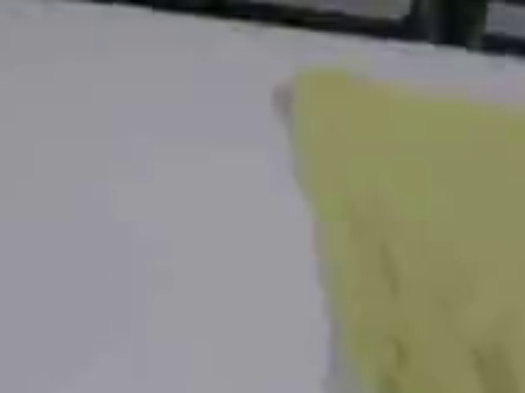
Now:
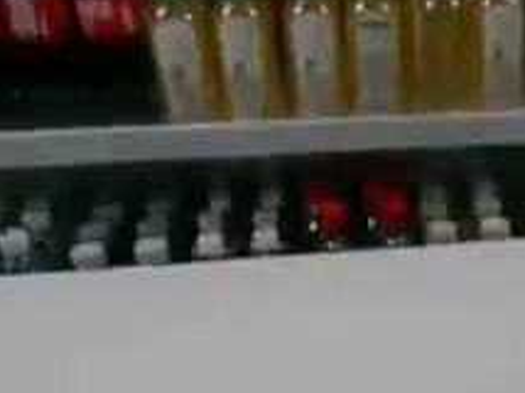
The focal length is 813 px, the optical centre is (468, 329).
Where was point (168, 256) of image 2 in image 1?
hidden
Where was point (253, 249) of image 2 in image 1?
hidden
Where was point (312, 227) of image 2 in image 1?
hidden
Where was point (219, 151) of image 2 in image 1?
out of view
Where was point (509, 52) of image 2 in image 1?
out of view
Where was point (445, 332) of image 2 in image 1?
[261, 69]
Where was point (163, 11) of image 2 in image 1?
out of view
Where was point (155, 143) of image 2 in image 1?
out of view
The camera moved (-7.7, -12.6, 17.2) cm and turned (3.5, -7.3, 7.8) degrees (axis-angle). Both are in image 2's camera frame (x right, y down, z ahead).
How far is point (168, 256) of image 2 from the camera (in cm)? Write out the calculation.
Same point in image 1: hidden, so can't triangulate
Depth by eye: about 98.8 cm
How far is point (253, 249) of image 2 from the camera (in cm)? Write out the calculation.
Same point in image 1: hidden, so can't triangulate
Depth by eye: about 99.5 cm
